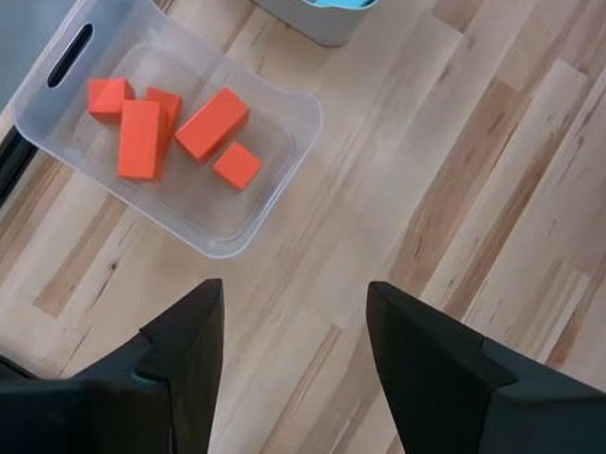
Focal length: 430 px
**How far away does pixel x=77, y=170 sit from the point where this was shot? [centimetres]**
Roughly 36.4 centimetres.

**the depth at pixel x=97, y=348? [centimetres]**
Roughly 36.0 centimetres.

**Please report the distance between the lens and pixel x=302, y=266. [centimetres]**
Roughly 38.6 centimetres.

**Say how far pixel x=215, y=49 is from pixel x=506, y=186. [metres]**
Roughly 0.297 metres.

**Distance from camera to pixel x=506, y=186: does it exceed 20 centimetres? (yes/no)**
Yes.

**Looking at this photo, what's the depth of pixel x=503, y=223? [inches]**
Roughly 16.3 inches.

